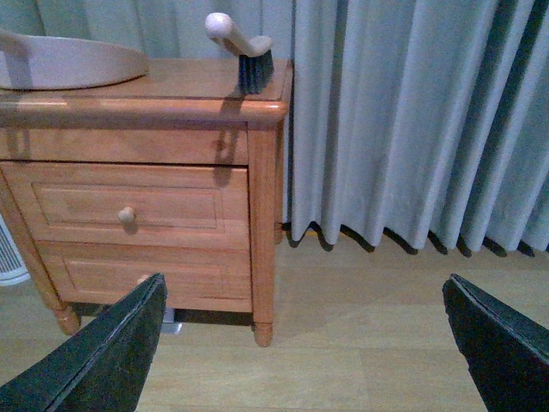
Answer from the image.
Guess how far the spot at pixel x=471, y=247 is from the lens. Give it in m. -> It's about 0.959 metres away.
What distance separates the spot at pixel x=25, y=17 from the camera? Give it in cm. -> 70.4 centimetres.
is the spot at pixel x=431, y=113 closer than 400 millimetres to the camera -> No
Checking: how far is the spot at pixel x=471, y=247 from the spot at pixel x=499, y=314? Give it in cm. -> 101.7 centimetres or so.
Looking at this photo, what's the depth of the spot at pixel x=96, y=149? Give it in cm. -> Estimated at 48.5 centimetres.
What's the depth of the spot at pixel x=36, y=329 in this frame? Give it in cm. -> Roughly 74.4 centimetres.
